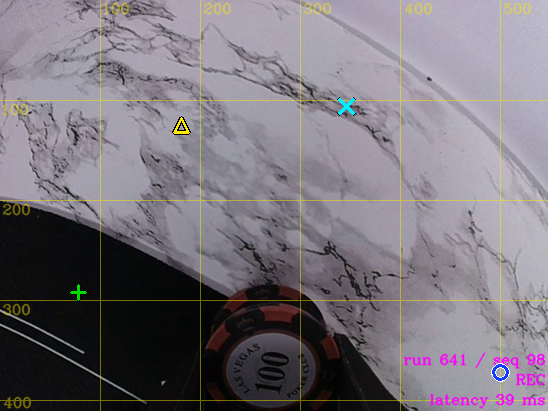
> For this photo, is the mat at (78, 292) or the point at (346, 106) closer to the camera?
the mat at (78, 292)
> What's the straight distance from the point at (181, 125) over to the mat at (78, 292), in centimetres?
approx. 8.2 centimeters
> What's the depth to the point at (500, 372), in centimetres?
approx. 11.4 centimeters
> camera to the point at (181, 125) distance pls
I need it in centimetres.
approx. 12.4 centimeters
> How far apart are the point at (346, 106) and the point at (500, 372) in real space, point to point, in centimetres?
approx. 17.8 centimeters
